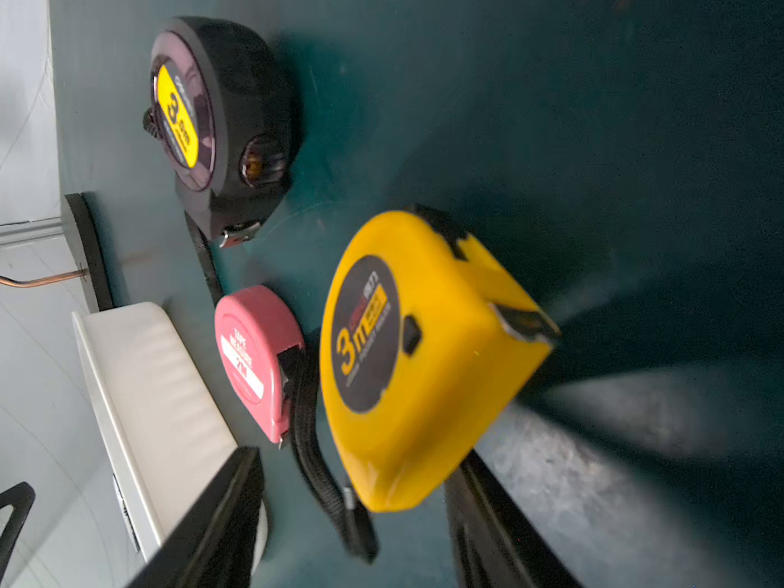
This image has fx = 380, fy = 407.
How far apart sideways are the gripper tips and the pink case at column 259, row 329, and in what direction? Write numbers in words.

four centimetres to the left

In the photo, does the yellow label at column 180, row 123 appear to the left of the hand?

yes

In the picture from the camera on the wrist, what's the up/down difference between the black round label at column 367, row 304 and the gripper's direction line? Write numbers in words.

four centimetres up

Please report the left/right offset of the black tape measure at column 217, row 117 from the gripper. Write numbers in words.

four centimetres to the left

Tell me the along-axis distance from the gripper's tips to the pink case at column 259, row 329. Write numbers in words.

seven centimetres

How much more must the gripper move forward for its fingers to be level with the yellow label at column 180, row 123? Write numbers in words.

eight centimetres

